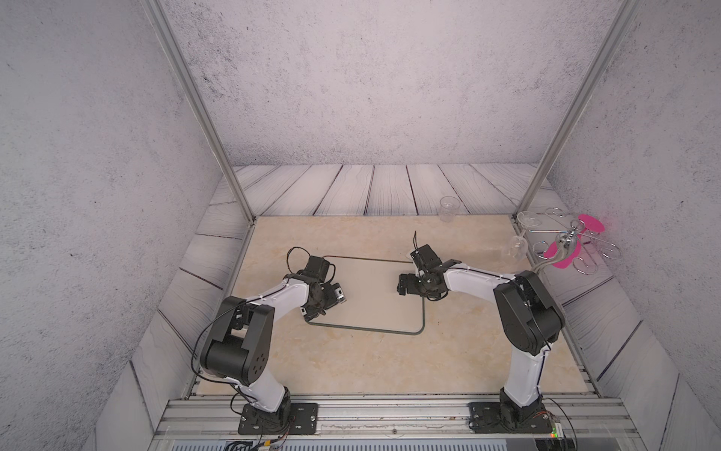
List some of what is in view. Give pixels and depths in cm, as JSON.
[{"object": "clear plastic measuring cup", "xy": [449, 205], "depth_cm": 122.1}, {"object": "metal base rail", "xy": [575, 415], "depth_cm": 75.7}]
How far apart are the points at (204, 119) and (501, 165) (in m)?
1.059
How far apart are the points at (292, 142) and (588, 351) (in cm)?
119.3
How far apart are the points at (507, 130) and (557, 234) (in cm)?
40.5
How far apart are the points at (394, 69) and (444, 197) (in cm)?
54.1
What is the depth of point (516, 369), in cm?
60.0
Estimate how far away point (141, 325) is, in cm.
68.0
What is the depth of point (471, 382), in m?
0.812
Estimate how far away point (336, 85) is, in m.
0.873
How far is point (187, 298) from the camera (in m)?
0.845
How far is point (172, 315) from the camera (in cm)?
78.3
